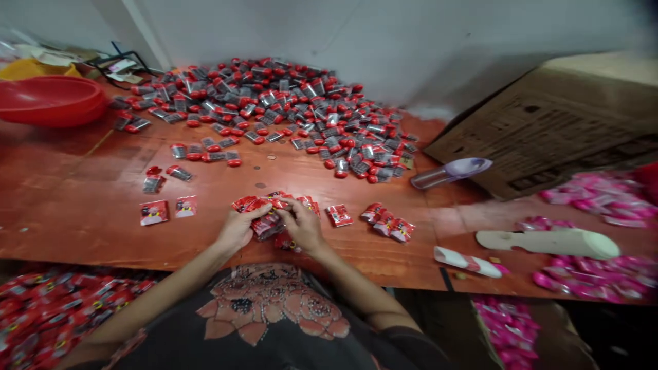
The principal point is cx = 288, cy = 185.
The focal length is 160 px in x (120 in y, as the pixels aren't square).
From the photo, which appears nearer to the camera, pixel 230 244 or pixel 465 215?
pixel 230 244

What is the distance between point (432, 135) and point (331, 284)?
0.927 metres

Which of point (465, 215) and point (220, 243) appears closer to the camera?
point (220, 243)

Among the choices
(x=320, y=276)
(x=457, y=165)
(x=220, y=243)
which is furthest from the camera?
(x=457, y=165)

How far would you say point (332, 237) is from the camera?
42.3cm

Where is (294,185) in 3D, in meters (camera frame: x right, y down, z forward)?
(0.018, 0.001, 0.478)

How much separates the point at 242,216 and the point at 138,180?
36.3 centimetres

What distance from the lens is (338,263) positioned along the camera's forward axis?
28.6cm

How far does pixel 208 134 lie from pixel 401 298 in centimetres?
117.5

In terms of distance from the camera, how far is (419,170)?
0.583 metres

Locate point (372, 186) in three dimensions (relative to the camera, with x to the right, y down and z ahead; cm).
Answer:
(27.1, 0.5, 51.5)

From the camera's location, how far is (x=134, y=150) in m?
0.478

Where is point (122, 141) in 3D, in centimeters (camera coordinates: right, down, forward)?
(-49.3, -17.2, 48.1)

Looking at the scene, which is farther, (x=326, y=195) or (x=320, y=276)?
(x=326, y=195)

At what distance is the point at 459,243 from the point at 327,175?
1.555 ft

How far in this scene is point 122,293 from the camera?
0.435 metres

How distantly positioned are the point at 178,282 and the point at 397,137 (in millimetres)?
808

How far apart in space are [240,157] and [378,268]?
0.547m

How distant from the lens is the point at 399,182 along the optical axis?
1.771 feet

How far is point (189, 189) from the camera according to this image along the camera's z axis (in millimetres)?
441

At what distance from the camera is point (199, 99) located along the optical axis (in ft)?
1.853

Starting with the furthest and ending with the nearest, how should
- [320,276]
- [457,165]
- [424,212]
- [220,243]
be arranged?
[424,212]
[457,165]
[320,276]
[220,243]

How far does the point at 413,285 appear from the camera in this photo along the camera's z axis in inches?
15.51
